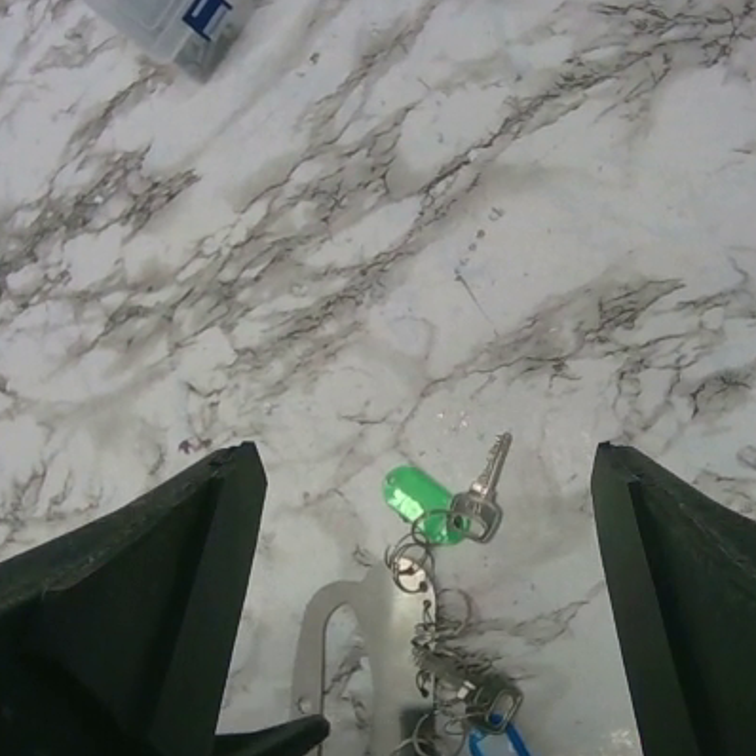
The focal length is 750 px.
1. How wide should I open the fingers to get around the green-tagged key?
roughly 0.9 inches
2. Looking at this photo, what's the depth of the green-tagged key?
Looks like 14.4 inches.
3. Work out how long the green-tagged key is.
Somewhere around 1.9 inches.
